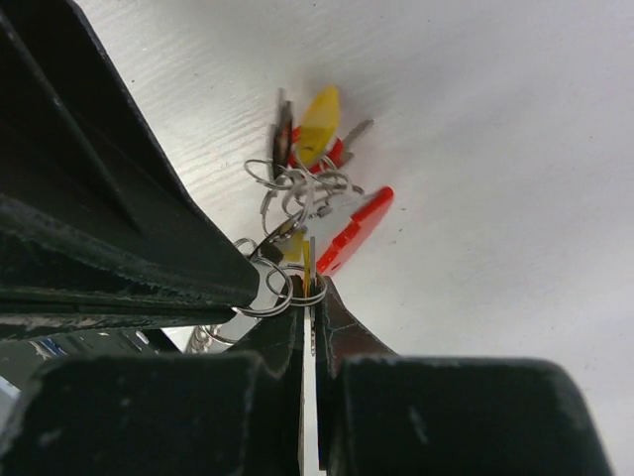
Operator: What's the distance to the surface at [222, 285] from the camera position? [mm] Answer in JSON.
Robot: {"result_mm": 89}
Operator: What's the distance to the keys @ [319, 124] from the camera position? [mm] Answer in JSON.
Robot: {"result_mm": 172}
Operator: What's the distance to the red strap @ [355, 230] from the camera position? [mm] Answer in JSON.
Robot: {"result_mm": 184}
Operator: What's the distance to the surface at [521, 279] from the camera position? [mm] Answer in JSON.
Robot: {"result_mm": 229}
